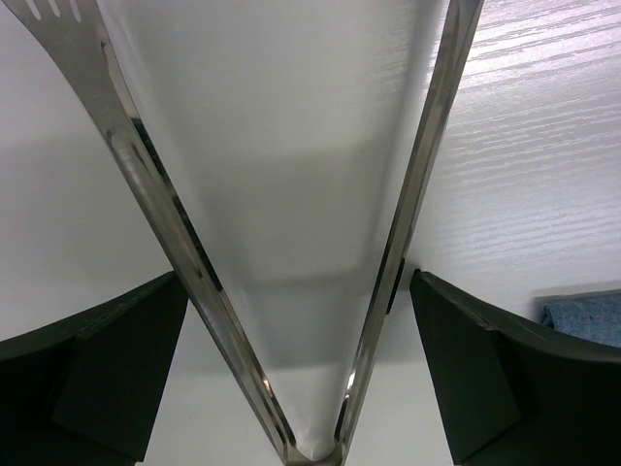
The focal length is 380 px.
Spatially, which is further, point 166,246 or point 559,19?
point 166,246

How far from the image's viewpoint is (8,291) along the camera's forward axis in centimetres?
16.6

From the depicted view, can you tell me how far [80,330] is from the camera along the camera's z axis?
8.8 cm

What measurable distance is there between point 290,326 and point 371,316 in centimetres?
3.5

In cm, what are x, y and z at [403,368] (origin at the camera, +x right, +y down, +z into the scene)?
(4.0, 6.0, 16.9)

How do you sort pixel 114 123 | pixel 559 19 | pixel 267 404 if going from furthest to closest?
pixel 267 404, pixel 114 123, pixel 559 19

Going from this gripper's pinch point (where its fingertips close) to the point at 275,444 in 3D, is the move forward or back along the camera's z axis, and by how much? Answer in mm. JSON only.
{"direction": "forward", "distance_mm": 38}

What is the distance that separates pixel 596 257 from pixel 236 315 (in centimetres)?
14.3

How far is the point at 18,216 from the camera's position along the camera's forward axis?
5.88 inches

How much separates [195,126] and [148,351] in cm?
7.5

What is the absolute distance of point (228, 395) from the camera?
7.21 inches

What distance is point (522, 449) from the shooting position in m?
0.076

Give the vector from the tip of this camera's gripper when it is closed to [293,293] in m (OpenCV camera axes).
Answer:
(-0.002, 0.006, 0.007)

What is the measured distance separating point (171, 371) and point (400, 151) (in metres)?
0.143

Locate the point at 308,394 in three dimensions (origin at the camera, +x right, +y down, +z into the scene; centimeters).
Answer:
(-0.3, 7.6, 17.9)

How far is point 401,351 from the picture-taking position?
6.50 inches

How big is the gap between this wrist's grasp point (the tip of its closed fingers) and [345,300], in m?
0.023

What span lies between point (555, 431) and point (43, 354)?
9.5cm

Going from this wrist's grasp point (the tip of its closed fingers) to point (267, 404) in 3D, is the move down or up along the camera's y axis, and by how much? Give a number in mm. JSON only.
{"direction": "down", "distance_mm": 61}

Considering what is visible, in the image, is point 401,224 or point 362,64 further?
point 401,224

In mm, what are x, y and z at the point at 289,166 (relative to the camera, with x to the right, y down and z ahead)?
(-9, -24, 134)

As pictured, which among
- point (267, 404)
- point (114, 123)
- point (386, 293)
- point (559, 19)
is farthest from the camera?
point (267, 404)

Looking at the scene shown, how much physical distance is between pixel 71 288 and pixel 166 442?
9.9 centimetres

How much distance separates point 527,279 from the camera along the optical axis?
0.146m

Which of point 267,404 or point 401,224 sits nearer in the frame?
point 401,224

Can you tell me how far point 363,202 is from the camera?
13.8 cm

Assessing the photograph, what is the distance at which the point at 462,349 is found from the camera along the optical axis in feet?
0.331
